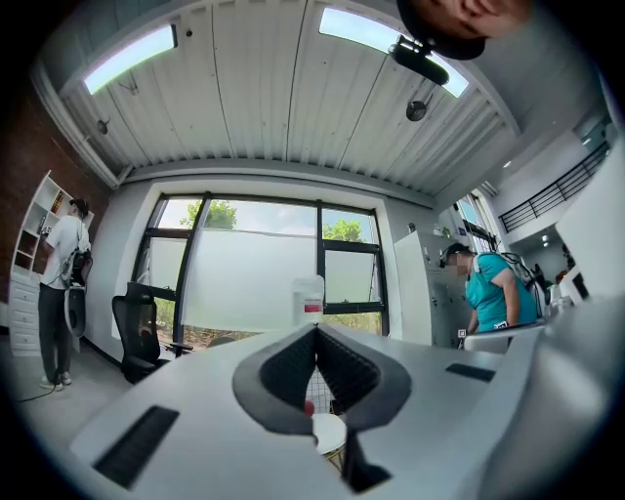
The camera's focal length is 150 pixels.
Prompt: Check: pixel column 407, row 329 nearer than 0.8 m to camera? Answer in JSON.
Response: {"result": false}

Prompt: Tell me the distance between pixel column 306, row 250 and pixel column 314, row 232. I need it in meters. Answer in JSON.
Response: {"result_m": 0.28}

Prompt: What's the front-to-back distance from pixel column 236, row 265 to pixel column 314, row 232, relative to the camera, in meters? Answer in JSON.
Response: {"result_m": 0.32}

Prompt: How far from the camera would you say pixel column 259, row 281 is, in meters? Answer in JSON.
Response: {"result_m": 1.68}

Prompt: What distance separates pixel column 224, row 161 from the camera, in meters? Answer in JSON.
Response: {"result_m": 1.63}

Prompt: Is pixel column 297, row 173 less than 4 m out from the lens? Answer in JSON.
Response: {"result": true}

